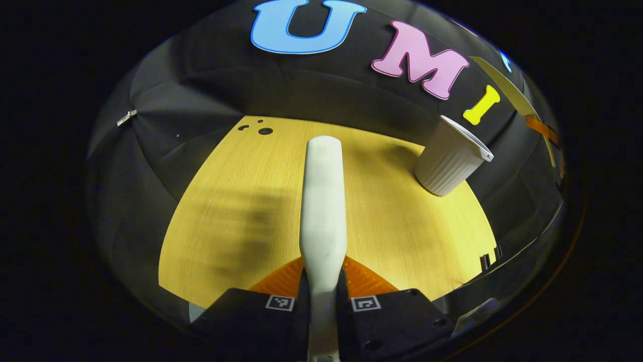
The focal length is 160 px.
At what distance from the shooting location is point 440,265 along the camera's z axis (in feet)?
0.869

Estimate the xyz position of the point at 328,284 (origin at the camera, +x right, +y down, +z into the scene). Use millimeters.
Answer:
(5, 77, 88)

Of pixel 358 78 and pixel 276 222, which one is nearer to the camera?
pixel 276 222

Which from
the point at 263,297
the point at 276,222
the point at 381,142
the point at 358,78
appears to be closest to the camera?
the point at 263,297

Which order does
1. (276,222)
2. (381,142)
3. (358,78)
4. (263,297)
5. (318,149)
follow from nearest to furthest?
(263,297) < (318,149) < (276,222) < (358,78) < (381,142)

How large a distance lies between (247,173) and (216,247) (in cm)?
22.4

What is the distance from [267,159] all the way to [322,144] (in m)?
0.332

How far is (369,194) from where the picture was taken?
400 mm

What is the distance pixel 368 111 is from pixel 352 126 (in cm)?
10.7

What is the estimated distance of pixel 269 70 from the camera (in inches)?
15.97

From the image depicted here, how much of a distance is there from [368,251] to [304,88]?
600 millimetres

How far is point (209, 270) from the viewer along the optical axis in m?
0.198

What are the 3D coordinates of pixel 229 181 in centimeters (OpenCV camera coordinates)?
(-22.8, -0.6, 35.5)

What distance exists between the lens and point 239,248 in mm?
249

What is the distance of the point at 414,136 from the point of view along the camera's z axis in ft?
2.060

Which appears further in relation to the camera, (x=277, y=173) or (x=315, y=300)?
(x=277, y=173)

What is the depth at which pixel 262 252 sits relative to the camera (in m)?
0.255

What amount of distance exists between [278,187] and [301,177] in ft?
0.224

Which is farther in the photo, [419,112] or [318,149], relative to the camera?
[419,112]

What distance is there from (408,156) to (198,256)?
0.756 m

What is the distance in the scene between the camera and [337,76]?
0.428 meters

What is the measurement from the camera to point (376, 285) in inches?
3.14

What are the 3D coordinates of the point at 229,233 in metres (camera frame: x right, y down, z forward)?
(-0.180, 0.110, 0.265)
